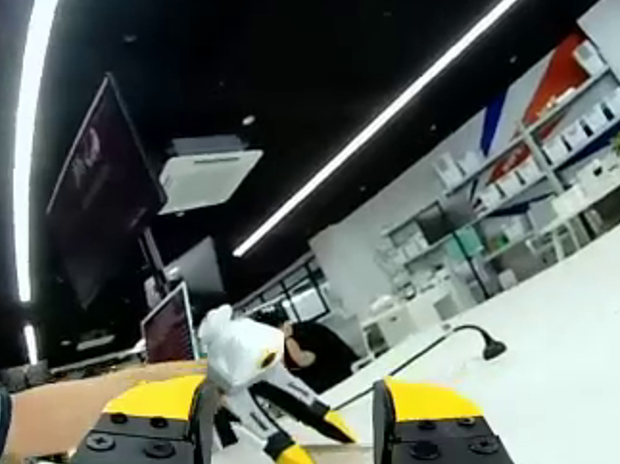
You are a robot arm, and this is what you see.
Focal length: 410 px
**Need depth of the point at [452, 303] from the camera. Reply in plain English.**
The point at [452, 303] sits about 3.82 m away.

**What's the depth of the point at [379, 29] in this frame? Reply in plain English.**
2.99 m or so.

**Could you estimate how much farther the point at [267, 135] is from the camera than the point at [584, 177]? Reply in plain English.**
My estimate is 1.27 m.

**Could you check if the point at [68, 355] is closer to the camera than 10 m? (Y/N)**
Y

